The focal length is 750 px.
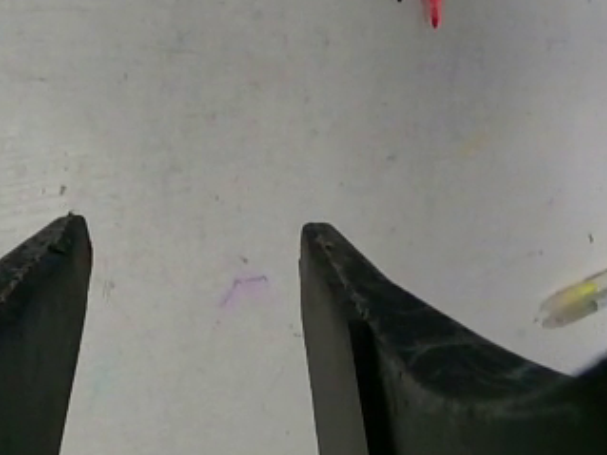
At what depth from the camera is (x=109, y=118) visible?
0.849ft

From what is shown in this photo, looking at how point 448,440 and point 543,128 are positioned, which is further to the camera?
point 543,128

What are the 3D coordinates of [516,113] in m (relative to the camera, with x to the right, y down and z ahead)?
(0.120, -0.066, 0.437)

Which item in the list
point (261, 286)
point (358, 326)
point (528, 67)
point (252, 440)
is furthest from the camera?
point (528, 67)

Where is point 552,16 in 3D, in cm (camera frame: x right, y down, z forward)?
(14.2, -12.1, 43.5)

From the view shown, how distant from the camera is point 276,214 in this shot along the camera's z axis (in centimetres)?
33.0

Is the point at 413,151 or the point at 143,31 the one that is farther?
the point at 413,151

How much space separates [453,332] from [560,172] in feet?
1.383

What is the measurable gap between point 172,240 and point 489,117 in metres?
0.210

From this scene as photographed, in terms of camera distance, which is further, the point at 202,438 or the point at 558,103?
the point at 558,103

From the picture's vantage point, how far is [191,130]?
0.285m

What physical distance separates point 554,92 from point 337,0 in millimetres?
195

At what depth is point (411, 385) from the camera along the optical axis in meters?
0.071

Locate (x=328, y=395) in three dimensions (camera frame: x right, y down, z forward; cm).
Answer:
(0.3, 2.4, 11.3)

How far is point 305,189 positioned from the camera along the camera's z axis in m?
0.337

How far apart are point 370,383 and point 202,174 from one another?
22.1 cm

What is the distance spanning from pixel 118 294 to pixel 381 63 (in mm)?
161

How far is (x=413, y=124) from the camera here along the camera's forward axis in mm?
377

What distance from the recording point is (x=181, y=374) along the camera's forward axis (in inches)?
12.50

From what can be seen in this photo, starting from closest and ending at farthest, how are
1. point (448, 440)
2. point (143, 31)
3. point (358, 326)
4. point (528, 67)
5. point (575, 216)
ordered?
point (448, 440) → point (358, 326) → point (143, 31) → point (528, 67) → point (575, 216)

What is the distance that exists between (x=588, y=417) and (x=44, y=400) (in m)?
0.093

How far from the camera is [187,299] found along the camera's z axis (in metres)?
0.308

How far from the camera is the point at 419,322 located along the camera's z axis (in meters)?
0.096
